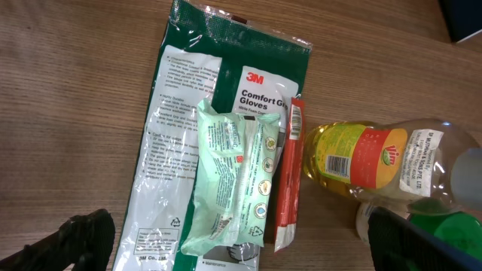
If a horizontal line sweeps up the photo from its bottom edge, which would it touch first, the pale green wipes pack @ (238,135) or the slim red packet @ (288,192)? The slim red packet
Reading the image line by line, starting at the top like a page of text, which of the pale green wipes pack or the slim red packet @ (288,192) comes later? The slim red packet
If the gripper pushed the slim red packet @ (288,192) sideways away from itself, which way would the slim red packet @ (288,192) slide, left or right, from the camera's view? Right
